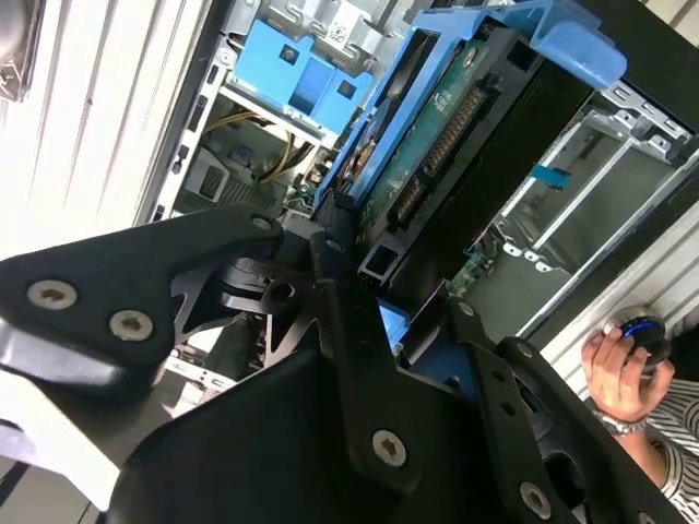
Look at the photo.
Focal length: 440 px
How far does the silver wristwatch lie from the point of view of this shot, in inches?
24.1

